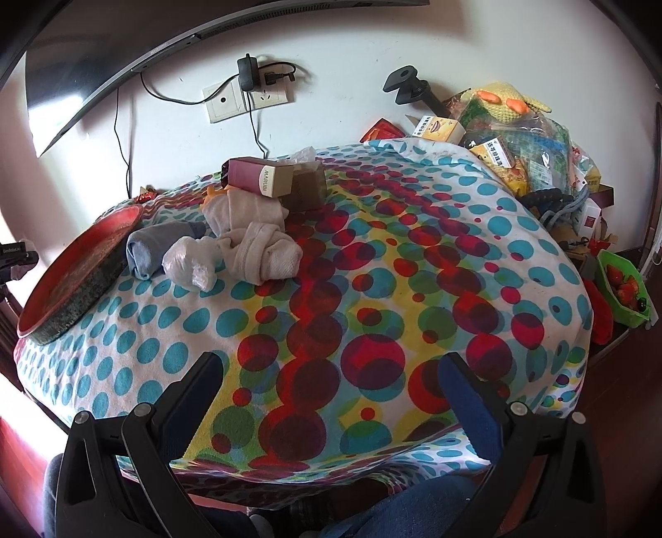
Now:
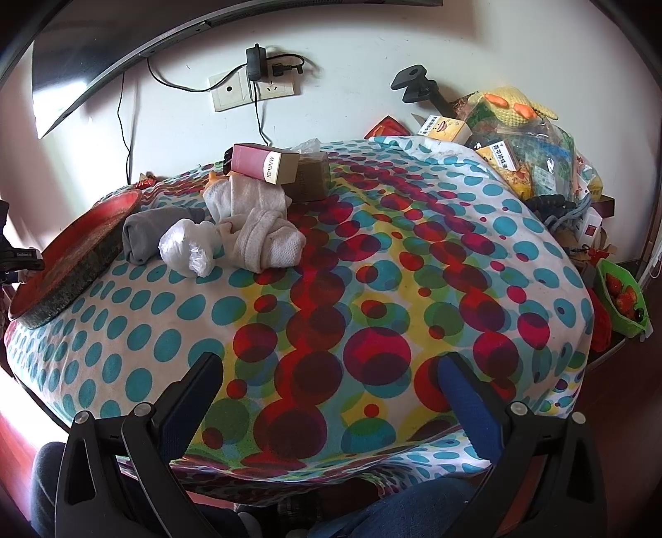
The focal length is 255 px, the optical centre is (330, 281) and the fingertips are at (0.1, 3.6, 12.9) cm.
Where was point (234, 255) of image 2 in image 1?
[235, 269]
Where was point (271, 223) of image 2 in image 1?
[268, 236]
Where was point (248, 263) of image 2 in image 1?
[248, 276]
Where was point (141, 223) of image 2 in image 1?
[144, 239]
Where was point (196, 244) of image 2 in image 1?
[198, 260]
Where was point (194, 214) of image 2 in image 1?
[195, 228]
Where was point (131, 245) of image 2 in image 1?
[135, 261]
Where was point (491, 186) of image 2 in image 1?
[485, 185]
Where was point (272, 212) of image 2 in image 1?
[269, 225]
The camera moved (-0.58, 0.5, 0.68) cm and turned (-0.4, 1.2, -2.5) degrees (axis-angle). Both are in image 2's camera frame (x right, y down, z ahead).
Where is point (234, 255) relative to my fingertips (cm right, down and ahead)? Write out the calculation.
Same point in image 1: (235, 269)
Lens distortion: small
Corrected for the turn = (235, 269) rotated by (0.4, -1.2, 2.5) degrees = (229, 263)
Parallax in y = 263 − 255 = 8 px, too small to triangulate
Depth by eye ≈ 16.4 cm
Right of the camera ≈ -6.5 cm
Down from the camera ≈ -1.7 cm
From the fingertips = (right, down, depth) − fingertips = (-6.5, -1.7, 16.4) − (0.1, 3.6, 12.9) = (-6.6, -5.3, 3.5) cm
Between the fingers? no
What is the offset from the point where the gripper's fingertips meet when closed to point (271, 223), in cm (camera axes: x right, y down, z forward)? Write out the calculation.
Same point in image 1: (268, 236)
Lens distortion: small
Corrected for the turn = (268, 236) rotated by (0.4, -1.2, 2.5) degrees = (264, 231)
Parallax in y = 231 − 223 = 8 px, too small to triangulate
Depth by eye ≈ 17.1 cm
Right of the camera ≈ -4.1 cm
Down from the camera ≈ -4.0 cm
From the fingertips = (right, down, depth) − fingertips = (-4.1, -4.0, 17.1) − (0.1, 3.6, 12.9) = (-4.2, -7.6, 4.2) cm
Between the fingers? no
